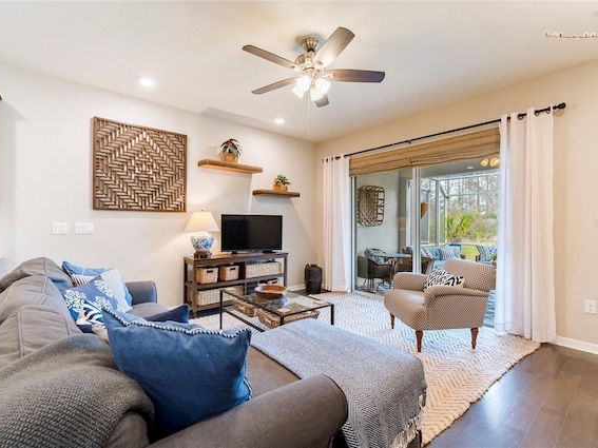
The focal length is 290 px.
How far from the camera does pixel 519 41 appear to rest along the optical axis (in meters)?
2.47

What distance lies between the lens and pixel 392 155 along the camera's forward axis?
429 cm

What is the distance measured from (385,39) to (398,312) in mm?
2440

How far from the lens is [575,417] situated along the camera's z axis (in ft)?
6.01

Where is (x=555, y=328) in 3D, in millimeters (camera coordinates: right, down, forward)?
(2516, 1026, 2937)

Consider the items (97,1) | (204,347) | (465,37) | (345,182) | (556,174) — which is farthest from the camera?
(345,182)

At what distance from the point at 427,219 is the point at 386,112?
5.38 feet

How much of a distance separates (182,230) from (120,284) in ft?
5.68

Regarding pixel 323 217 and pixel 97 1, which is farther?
pixel 323 217

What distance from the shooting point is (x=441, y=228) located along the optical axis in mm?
4234

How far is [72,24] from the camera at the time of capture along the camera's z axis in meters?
2.22

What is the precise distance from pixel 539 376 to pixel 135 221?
4217mm

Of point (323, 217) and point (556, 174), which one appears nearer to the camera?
point (556, 174)

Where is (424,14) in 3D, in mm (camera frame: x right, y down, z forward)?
(904, -1514, 2140)

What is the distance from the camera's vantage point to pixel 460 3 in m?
2.05

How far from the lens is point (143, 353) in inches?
30.8

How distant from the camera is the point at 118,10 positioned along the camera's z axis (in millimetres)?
2078

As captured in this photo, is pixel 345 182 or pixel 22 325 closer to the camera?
pixel 22 325

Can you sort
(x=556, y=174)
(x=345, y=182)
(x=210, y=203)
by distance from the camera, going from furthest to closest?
(x=345, y=182), (x=210, y=203), (x=556, y=174)

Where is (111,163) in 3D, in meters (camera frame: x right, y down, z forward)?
(-2.15, -0.69, 3.34)

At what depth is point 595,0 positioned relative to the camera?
2.01 metres

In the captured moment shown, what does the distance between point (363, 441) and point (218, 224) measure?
350 centimetres

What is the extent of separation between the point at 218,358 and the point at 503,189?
3.50m
